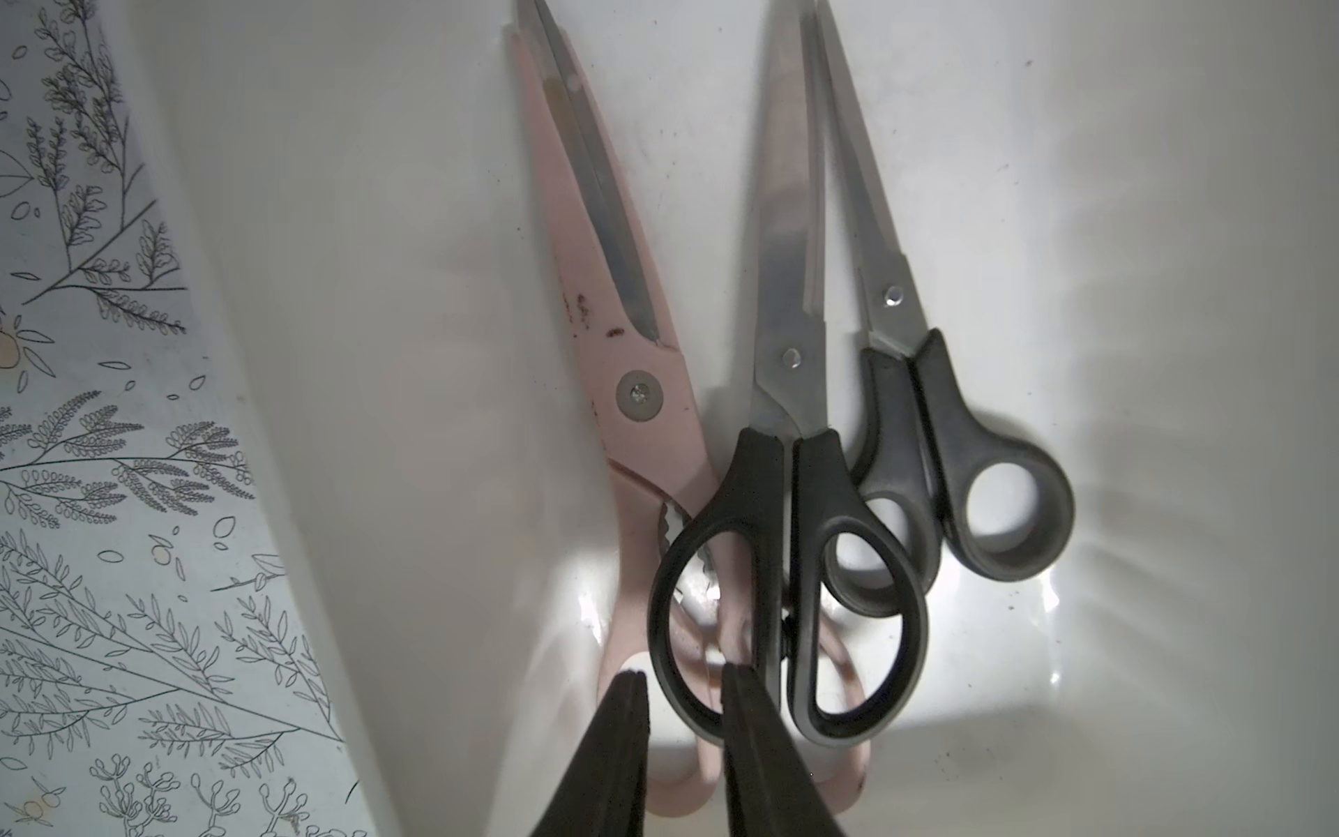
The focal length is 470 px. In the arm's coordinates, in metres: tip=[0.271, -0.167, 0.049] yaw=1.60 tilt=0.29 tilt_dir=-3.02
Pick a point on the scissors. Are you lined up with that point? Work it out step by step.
Scissors: at (932, 448)
Spot straight below the gripper: (682, 596)
Error right in the picture ≈ 0.062 m
Error up in the picture ≈ 0.039 m
Picture right, in the arm's axes = (cos(yaw), sin(yaw)) = (cos(1.60), sin(1.60)) = (-0.029, 1.000)
Picture up, in the arm's axes = (-sin(yaw), cos(yaw)) = (-1.000, -0.029)
Move = error right × picture right + error up × picture up = 0.062 × (-0.029, 1.000) + 0.039 × (-1.000, -0.029) = (-0.041, 0.061) m
New position = tip + move = (0.271, -0.167) + (-0.041, 0.061) = (0.230, -0.106) m
Length of the move = √((-0.041)² + 0.061²) = 0.073 m
Lined up (within 0.02 m)? 0.073 ≥ 0.02, so no
